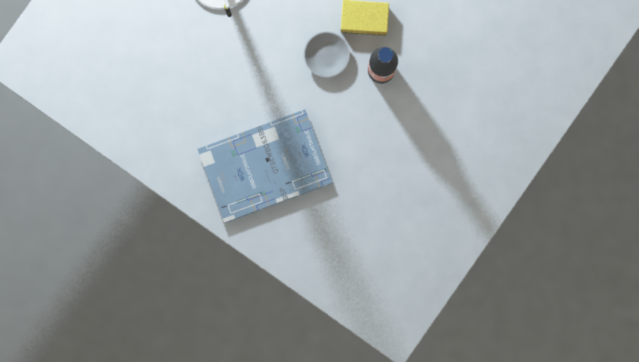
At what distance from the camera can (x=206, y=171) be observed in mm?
3154

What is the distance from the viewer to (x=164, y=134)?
3179 mm

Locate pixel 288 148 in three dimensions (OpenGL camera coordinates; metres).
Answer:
(-0.066, 0.069, -3.156)

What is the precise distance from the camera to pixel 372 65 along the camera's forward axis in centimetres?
303.8

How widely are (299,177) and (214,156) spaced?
19.0 cm

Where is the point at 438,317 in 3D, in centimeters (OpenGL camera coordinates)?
(31.5, -36.3, -387.3)

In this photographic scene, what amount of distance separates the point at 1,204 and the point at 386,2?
1.315 m

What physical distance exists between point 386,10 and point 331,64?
16.7cm

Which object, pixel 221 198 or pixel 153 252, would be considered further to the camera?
pixel 153 252

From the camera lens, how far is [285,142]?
3157mm

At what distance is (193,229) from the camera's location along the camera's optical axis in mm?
3889

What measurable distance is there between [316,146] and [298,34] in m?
0.252

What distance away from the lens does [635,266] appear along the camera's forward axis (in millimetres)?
3880

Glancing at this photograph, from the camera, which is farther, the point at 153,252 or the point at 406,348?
the point at 153,252

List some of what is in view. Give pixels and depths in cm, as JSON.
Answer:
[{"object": "sponge", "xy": [365, 17], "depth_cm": 315.2}, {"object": "bottle", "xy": [382, 65], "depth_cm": 300.4}]

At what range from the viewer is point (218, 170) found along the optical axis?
124.17 inches

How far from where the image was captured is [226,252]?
12.746ft
